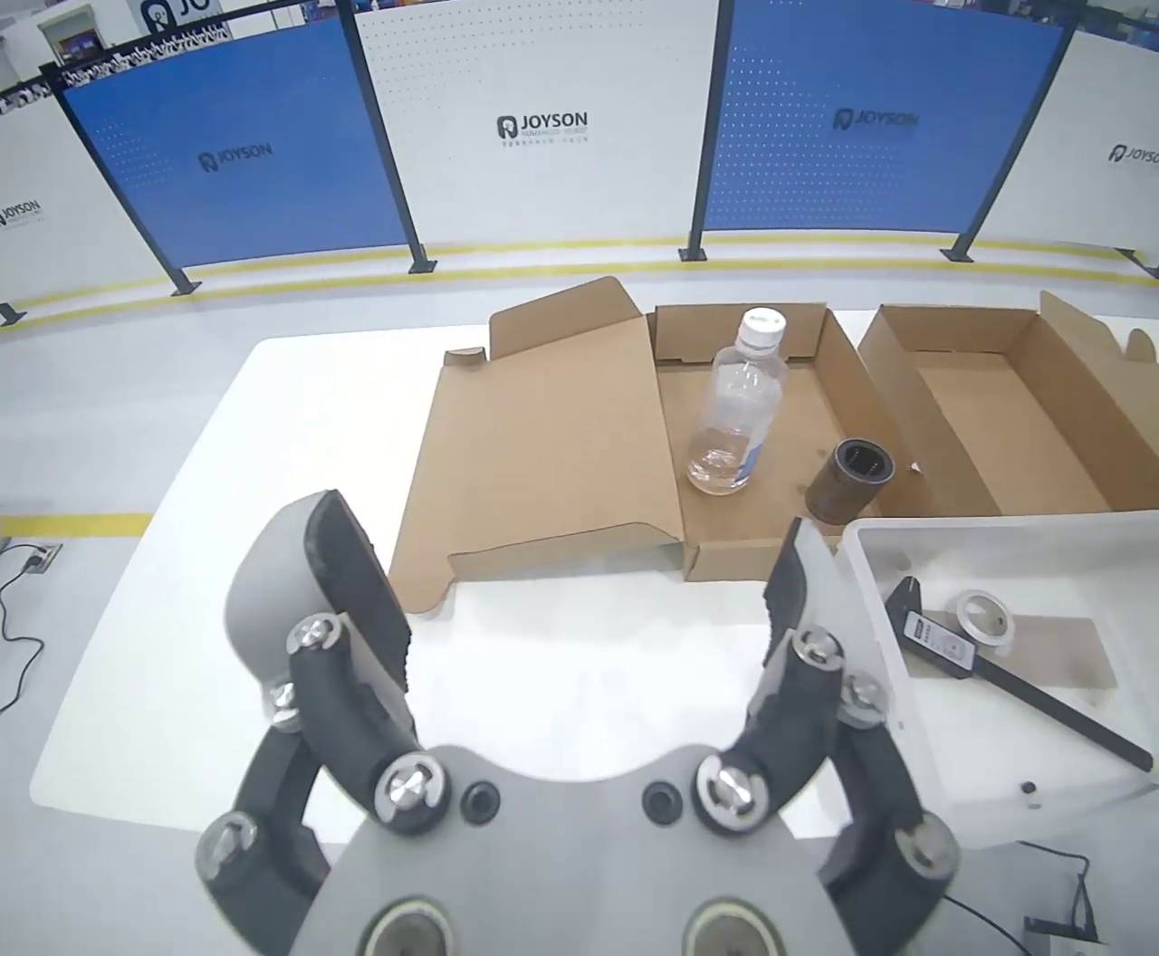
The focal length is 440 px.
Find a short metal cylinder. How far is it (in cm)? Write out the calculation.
Location: (858, 466)
Edges: (825, 461), (870, 501)
Size in the image = √((870 − 825)² + (501 − 461)²) = 60 px
Physical size ≈ 5.1 cm
Distance from the camera = focal length × physical size / size in the image = 440 × 5.1 / 60 = 37.4 cm
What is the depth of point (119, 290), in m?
2.473
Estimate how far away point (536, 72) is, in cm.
171.5
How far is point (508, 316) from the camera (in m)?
0.529
